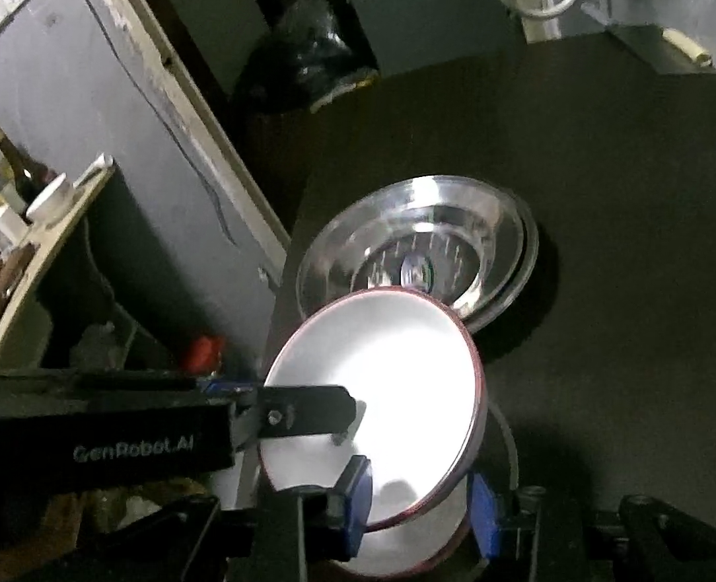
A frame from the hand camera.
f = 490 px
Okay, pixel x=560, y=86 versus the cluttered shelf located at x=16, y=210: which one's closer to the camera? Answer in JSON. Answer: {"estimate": "pixel x=560, y=86"}
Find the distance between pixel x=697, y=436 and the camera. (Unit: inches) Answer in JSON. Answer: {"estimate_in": 8}
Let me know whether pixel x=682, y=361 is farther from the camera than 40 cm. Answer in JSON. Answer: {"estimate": false}
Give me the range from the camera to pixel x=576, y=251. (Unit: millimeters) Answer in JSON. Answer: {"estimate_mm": 320}
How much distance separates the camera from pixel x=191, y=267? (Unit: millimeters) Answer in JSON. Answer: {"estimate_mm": 1294}
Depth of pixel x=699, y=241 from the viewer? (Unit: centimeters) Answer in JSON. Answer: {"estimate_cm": 28}
